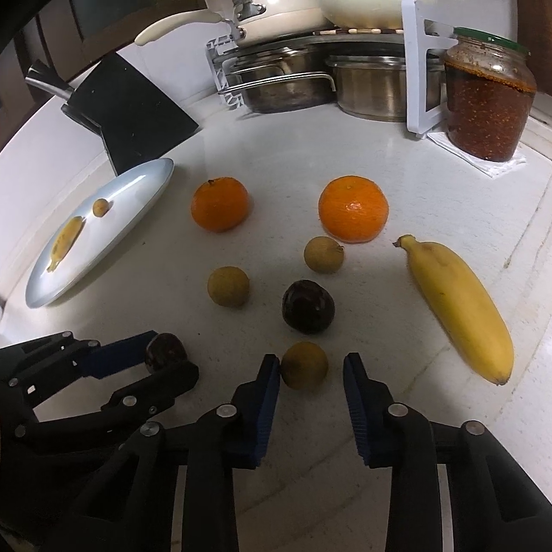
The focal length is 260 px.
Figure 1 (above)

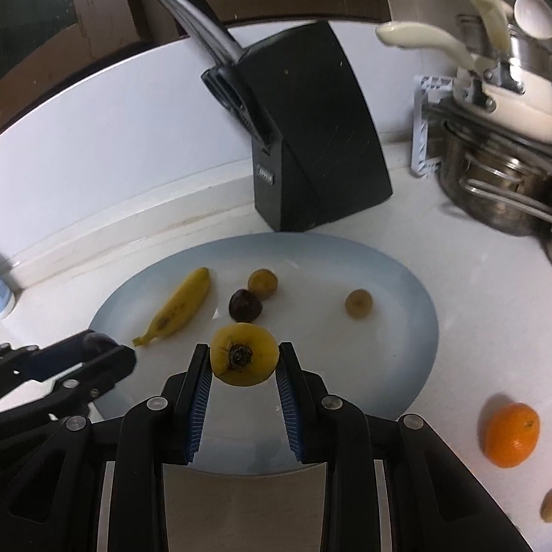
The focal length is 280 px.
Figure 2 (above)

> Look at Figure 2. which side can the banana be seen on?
Left
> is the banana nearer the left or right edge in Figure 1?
Right
